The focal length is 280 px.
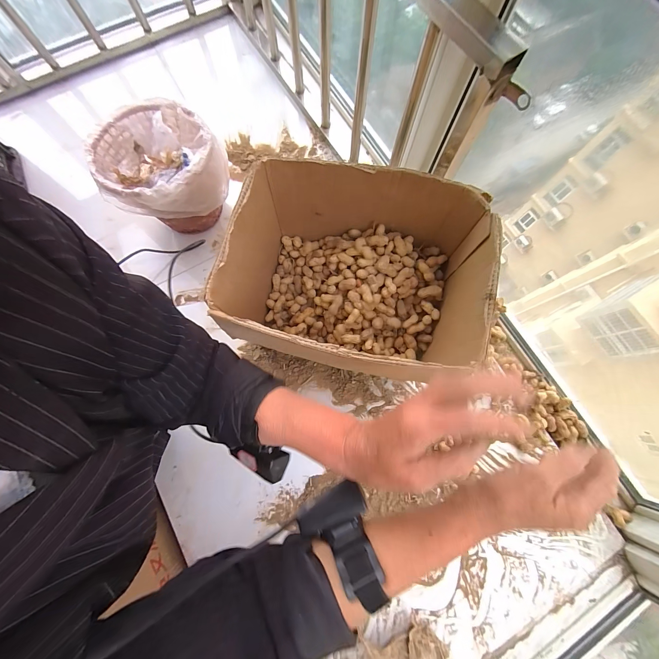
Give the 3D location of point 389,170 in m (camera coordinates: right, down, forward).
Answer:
(0.078, -0.207, 0.370)

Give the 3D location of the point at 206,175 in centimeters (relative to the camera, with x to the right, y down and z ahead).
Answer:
(-21.5, -26.9, 49.4)

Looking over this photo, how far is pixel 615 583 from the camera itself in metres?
0.483

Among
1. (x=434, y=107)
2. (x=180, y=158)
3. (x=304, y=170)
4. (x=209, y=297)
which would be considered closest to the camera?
(x=209, y=297)

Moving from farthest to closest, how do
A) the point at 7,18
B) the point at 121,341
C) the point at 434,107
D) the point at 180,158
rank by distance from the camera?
1. the point at 7,18
2. the point at 180,158
3. the point at 434,107
4. the point at 121,341

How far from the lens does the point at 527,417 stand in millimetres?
541

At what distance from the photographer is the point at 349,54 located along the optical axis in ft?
2.248

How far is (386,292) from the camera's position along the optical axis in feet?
1.511

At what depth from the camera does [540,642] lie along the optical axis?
0.468 meters

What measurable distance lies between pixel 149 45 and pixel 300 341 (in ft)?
3.244

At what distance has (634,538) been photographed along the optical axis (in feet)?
1.588

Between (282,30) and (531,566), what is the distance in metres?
1.395

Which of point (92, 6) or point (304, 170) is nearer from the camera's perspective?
point (304, 170)

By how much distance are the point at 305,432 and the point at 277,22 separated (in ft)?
3.640

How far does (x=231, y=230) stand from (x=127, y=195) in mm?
271

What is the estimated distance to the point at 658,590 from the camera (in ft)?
1.468

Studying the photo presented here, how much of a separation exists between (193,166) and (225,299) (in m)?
0.283

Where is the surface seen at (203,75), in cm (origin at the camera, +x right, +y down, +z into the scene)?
(-36.2, -73.3, 81.8)

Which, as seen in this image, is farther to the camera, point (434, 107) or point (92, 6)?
point (92, 6)

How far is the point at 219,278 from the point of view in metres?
0.340

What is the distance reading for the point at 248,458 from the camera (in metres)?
0.319

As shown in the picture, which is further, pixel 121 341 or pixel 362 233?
pixel 362 233

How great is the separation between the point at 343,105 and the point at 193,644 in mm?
929
